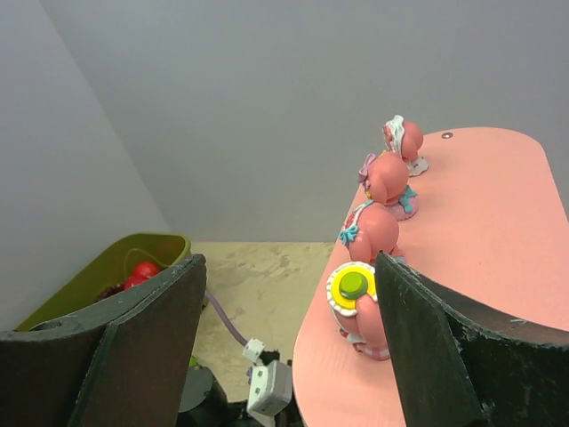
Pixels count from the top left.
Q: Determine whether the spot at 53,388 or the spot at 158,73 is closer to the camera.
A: The spot at 53,388 is closer.
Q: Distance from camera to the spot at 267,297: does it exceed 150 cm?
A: no
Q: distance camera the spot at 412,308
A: It's 10.3 cm away.
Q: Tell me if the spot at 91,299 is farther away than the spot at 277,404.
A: yes
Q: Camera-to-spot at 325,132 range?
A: That's 73.5 cm.
